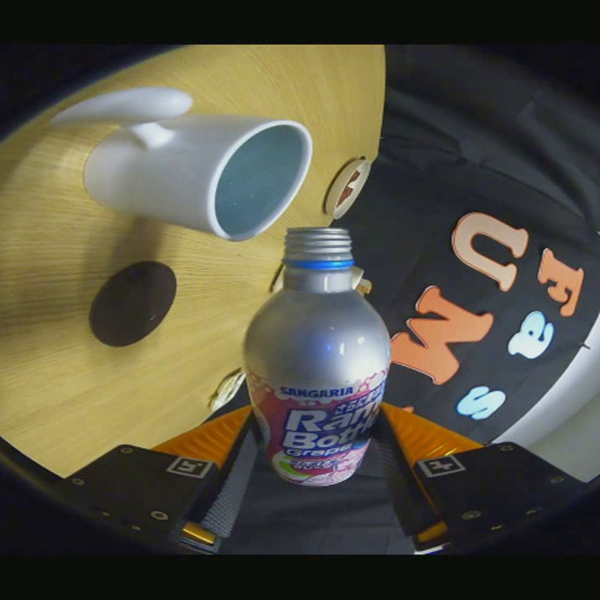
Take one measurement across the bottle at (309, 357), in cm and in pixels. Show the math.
Physical size ~ 6.1 cm
Edge pixels: (244, 357), (389, 357)
Apparent size = 389 - 244 = 145 px
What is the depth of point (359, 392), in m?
0.103
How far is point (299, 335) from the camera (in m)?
0.097
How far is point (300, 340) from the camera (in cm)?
9.7
